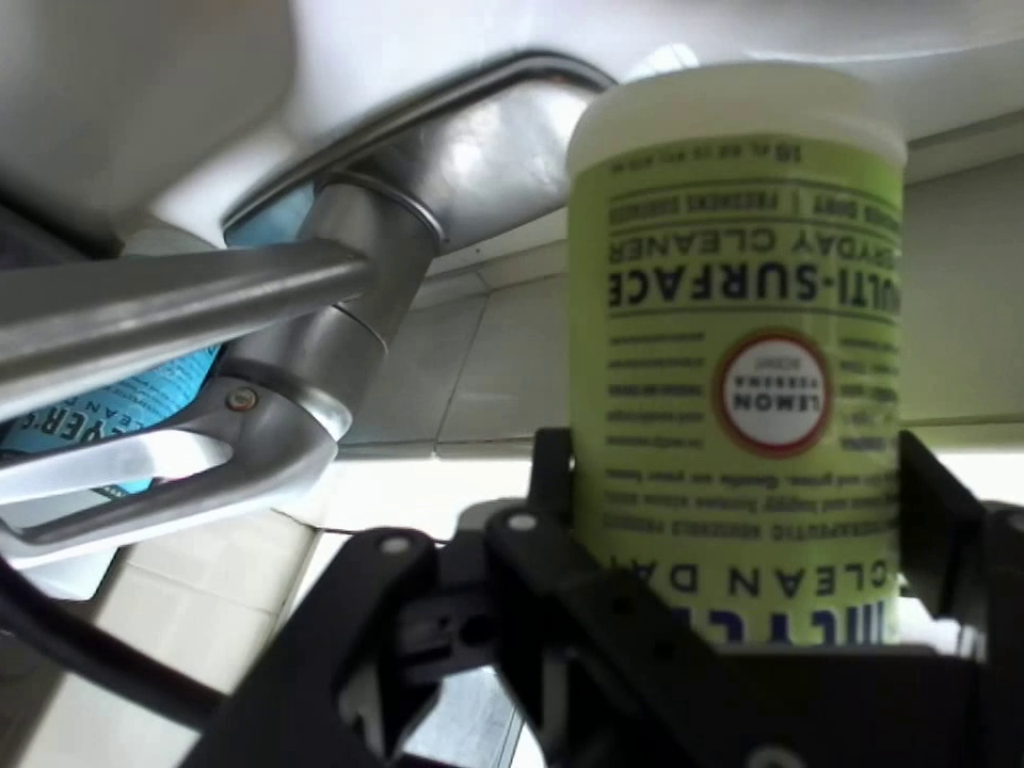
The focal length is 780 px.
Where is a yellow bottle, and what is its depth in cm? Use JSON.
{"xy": [740, 235], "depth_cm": 12.9}
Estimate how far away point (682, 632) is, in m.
0.090
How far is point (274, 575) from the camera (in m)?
0.579
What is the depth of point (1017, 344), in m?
0.181
